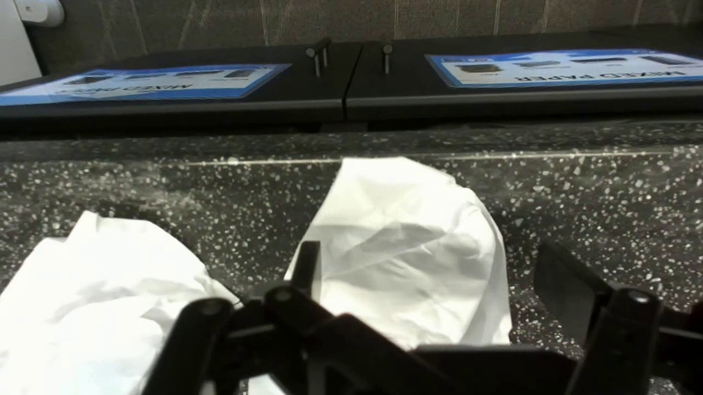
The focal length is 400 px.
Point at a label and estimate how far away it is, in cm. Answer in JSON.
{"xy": [228, 81], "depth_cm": 44.0}
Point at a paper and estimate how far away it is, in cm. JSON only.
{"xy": [101, 288], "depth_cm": 17.5}
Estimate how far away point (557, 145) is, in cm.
16.8
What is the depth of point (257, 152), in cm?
17.9
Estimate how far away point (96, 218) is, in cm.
17.7
